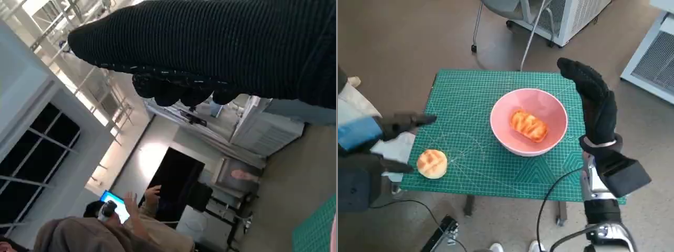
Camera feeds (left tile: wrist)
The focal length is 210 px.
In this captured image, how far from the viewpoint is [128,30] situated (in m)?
0.076

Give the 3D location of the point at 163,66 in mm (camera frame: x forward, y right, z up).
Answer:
(74, -1, 21)

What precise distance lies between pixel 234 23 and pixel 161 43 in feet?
0.078

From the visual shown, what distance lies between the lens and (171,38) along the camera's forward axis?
6.9cm

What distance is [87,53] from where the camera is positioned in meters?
0.087

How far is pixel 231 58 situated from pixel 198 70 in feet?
0.036

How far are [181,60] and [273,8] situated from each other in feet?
0.098

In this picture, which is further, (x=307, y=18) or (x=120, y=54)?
(x=120, y=54)

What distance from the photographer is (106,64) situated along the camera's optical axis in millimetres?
85

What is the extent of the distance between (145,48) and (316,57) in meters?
0.051

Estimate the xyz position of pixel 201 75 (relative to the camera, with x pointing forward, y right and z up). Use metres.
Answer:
(0.071, 0.011, 0.017)

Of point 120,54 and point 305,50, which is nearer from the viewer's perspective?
point 305,50

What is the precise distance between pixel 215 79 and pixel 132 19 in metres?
0.037

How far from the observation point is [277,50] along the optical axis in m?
0.059

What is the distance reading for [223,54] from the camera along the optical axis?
0.065 meters

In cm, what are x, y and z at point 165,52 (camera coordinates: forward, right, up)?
(7.2, 0.0, 2.5)

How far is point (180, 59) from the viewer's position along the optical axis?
7.1 cm

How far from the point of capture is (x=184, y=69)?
0.236 feet

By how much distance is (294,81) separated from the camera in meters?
0.060
